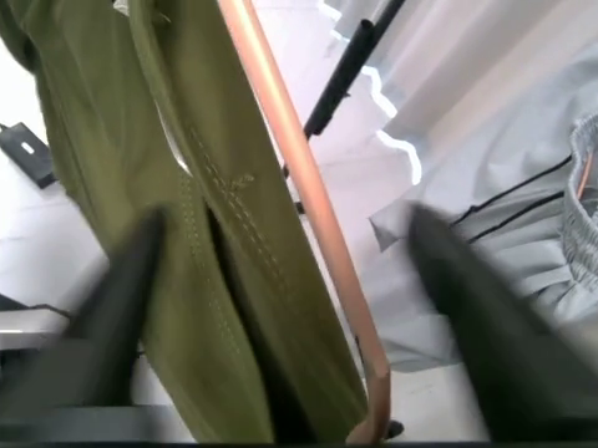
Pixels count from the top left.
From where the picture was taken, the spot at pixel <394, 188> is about 5.2 ft away.
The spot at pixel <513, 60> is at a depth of 4.1 ft.
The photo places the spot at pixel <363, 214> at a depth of 4.9 ft.
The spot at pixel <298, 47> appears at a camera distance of 5.6 ft.
